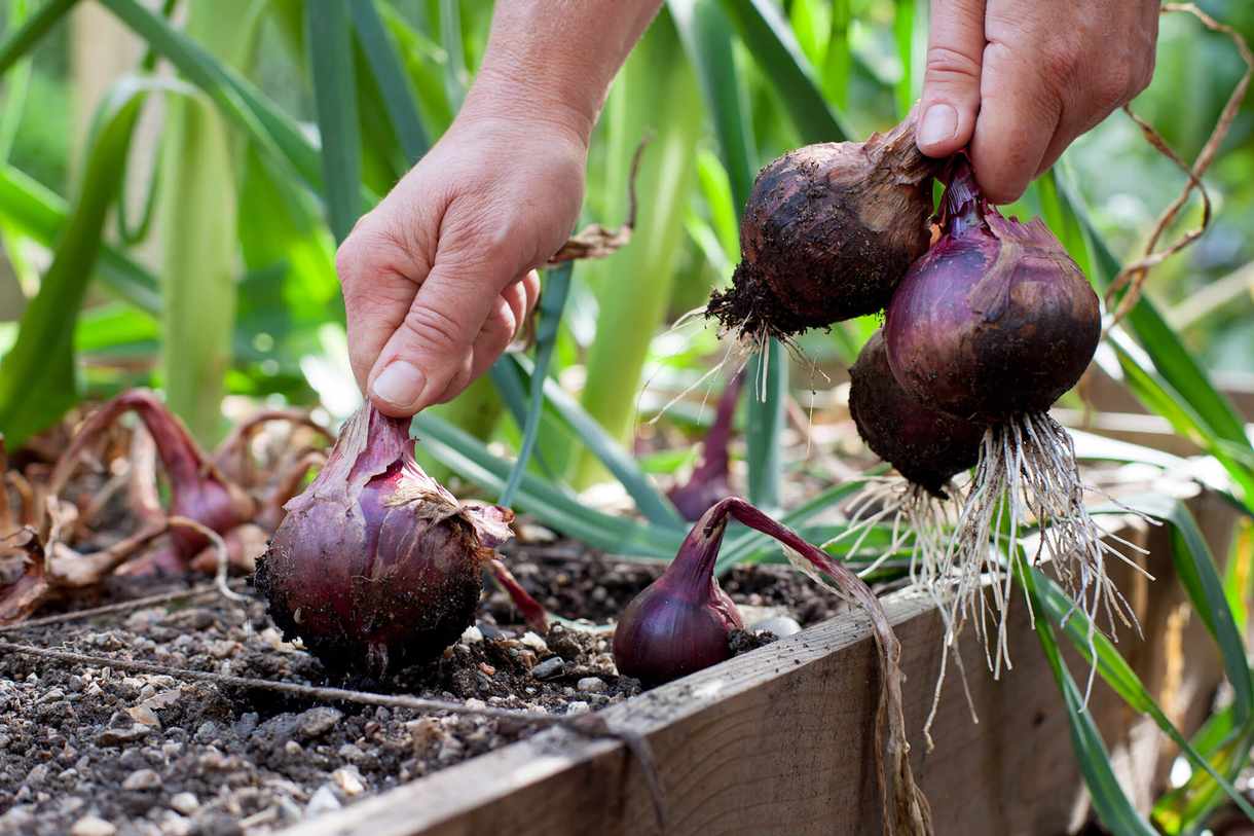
From the viewpoint of this photo, the onion bulb at x=379, y=556 is 0.67 metres away.
The camera is separated from pixel x=784, y=251 by 0.70 metres.
The camera sees pixel x=528, y=26 at a depth of 0.75 metres.
The depth of pixel x=935, y=159 is 0.70 metres.
The distance between the lens and pixel x=515, y=239 is 0.72 metres.
